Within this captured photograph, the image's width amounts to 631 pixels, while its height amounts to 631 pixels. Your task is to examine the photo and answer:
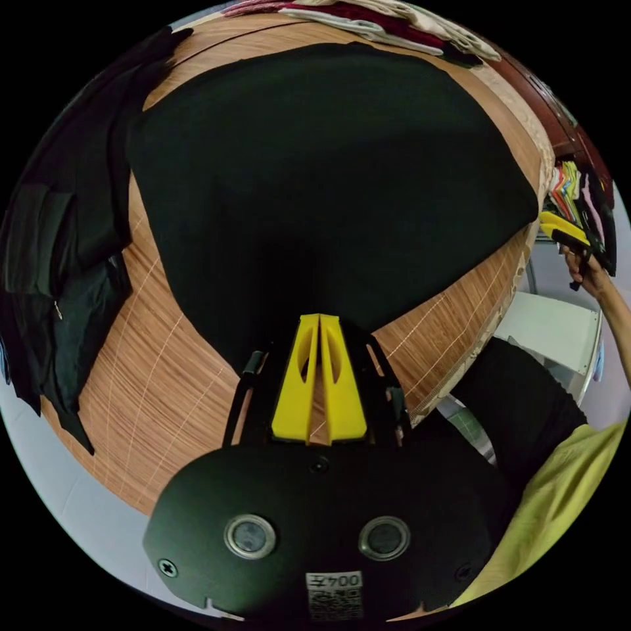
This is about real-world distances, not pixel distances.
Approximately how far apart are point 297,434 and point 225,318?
110 millimetres

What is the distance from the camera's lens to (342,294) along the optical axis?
0.15 meters

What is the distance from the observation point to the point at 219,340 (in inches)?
5.55

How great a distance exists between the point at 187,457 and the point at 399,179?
39.4 centimetres

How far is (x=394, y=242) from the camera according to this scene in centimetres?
14.0

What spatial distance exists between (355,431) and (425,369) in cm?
15.8

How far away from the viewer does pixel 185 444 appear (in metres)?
0.16

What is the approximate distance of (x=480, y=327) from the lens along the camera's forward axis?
17.8cm

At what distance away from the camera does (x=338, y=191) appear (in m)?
0.12

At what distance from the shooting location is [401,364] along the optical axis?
173mm

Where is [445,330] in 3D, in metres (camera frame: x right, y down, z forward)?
(0.138, 0.009, 0.171)

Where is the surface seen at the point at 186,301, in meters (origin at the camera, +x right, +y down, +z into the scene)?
(-0.108, -0.018, 0.130)

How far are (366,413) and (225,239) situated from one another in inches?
5.67

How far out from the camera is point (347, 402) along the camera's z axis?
0.07m

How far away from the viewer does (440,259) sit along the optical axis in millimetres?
144

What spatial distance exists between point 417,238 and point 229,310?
0.548ft

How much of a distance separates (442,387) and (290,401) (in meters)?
0.21

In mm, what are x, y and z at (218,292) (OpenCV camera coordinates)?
(-76, -24, 131)
